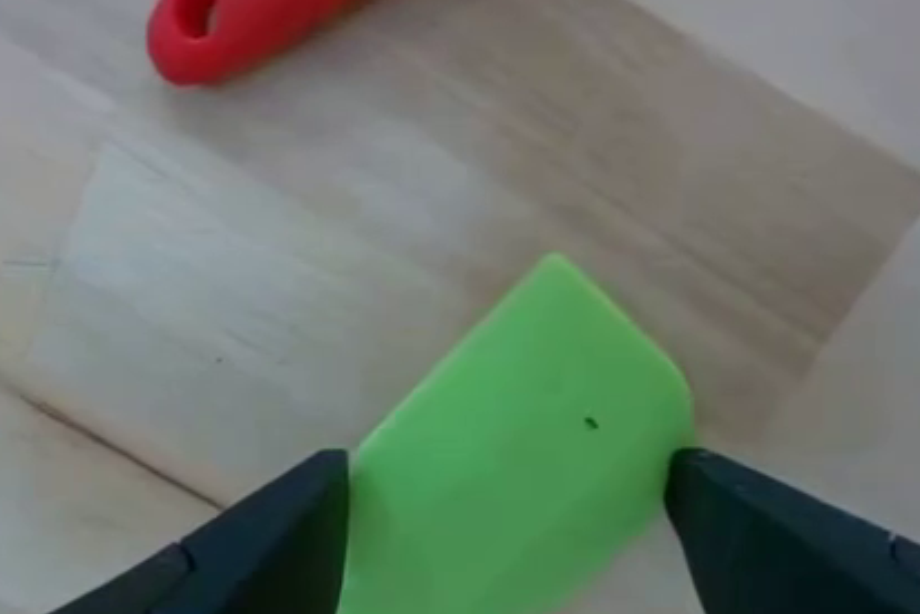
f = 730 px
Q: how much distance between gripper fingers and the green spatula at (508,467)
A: 9 mm.
